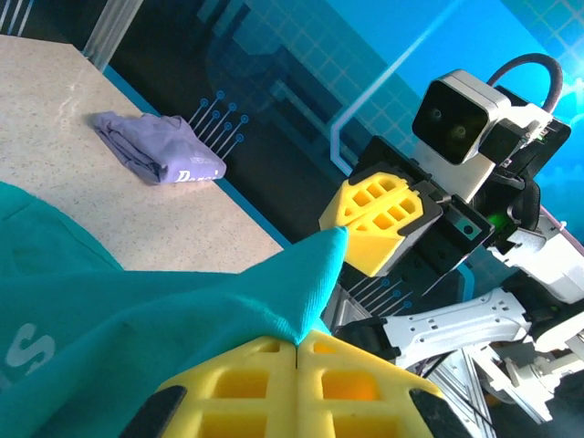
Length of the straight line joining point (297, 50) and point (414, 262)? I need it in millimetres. 580 mm
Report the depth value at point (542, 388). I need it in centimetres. 116.6 cm
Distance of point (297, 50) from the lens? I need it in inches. 27.4 in
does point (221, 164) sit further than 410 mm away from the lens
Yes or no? yes
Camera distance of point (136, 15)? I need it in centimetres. 75.5 cm
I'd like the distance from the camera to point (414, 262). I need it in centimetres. 24.8 cm
